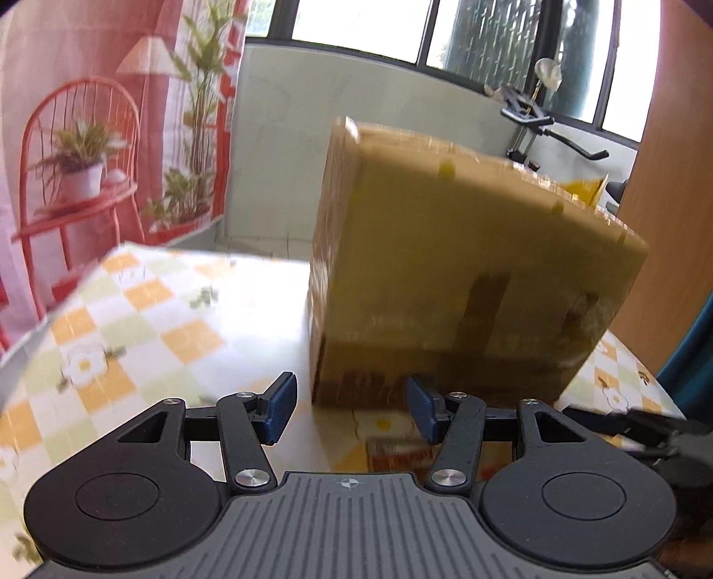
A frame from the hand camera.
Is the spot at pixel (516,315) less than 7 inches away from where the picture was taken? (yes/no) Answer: no
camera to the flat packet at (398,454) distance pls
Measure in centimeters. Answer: 26.0 centimeters
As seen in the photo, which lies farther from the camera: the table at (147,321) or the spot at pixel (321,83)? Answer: the spot at pixel (321,83)
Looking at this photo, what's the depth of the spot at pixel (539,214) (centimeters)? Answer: 19.3 centimeters
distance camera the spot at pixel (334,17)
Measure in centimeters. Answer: 122.2 centimeters
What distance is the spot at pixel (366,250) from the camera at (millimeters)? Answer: 201 millimeters
